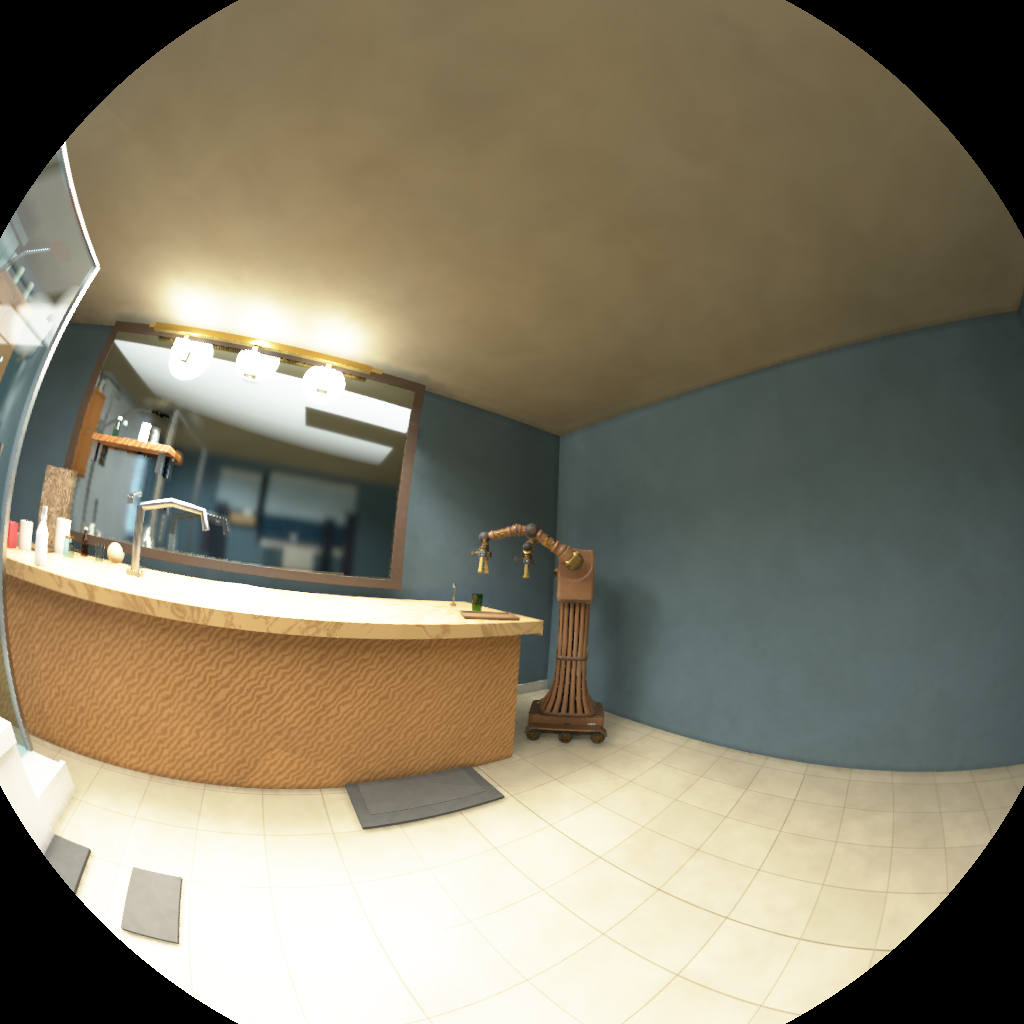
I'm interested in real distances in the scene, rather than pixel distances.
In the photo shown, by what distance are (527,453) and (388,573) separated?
1772mm

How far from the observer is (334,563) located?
6.531 ft

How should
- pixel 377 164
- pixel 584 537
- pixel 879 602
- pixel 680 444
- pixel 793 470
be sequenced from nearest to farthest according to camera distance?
pixel 377 164
pixel 879 602
pixel 793 470
pixel 680 444
pixel 584 537

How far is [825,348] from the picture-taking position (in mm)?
1438

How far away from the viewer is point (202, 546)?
58.70 inches

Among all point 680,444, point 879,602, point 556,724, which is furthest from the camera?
point 680,444

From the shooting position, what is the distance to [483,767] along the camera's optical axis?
64.78 inches

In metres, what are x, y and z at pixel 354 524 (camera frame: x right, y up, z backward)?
(-1.012, -0.080, -2.094)

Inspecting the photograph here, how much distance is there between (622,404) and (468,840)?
10.151ft

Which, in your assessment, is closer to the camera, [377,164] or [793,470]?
[377,164]

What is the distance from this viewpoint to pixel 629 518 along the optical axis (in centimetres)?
274.1

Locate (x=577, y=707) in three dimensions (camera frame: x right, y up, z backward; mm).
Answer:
(440, -1313, -2073)

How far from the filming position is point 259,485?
1.744m

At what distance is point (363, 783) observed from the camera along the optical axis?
49.73 inches

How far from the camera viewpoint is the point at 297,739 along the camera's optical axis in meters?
1.145

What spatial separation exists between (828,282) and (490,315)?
192.0 cm

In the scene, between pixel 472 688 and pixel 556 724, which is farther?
pixel 556 724

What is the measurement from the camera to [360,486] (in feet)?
7.017

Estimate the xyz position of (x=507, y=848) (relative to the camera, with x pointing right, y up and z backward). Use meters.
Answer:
(-0.018, -1.372, -0.958)

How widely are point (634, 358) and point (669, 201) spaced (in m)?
1.225

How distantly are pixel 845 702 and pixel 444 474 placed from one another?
10.738ft

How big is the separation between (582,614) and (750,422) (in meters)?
1.753

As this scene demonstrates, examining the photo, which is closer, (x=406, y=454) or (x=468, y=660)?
(x=468, y=660)
